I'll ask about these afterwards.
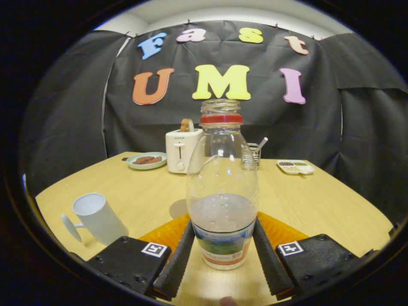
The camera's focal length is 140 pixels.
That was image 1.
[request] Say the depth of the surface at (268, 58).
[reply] 64.7 centimetres
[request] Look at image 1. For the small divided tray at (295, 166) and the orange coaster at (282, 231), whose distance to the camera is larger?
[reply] The small divided tray
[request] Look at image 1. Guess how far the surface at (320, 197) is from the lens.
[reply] 26.1 centimetres
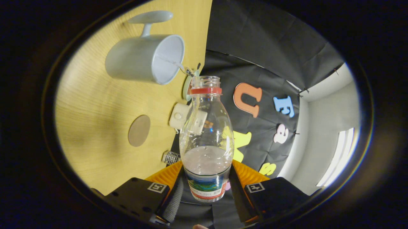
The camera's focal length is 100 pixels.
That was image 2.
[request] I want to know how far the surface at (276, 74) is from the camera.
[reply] 98.9 centimetres
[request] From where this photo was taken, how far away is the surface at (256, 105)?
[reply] 93.1 centimetres
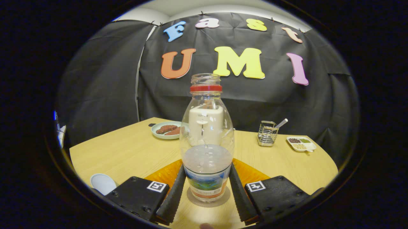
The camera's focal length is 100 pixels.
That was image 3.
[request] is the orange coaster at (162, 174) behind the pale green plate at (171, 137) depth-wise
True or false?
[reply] False
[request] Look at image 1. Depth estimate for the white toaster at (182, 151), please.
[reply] 47.5 centimetres
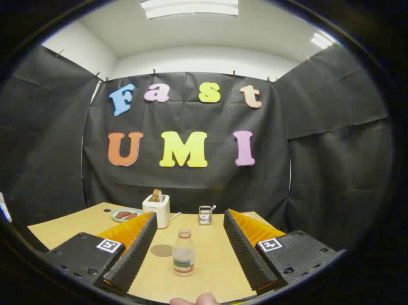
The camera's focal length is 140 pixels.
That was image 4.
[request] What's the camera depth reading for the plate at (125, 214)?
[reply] 66.6 centimetres
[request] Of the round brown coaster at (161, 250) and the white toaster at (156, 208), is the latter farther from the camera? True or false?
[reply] True
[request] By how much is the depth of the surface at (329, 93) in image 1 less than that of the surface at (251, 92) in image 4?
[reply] 59.3 centimetres
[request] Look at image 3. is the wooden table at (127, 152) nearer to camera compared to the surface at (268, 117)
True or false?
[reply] True
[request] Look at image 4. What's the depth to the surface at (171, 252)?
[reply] 37.2 centimetres
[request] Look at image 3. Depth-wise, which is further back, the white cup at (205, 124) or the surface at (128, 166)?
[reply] The surface at (128, 166)
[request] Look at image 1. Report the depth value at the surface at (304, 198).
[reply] 27.6 centimetres
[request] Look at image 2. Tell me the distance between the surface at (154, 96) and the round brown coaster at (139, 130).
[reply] 12.7 centimetres
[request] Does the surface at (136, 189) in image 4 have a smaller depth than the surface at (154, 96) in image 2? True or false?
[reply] False
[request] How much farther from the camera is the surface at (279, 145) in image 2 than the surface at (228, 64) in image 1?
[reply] 28.6 centimetres
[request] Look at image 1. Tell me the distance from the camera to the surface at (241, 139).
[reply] 10.0 centimetres
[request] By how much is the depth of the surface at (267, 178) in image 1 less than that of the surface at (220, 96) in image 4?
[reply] 73.9 centimetres
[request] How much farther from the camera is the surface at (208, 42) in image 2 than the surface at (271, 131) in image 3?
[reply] 38.7 centimetres
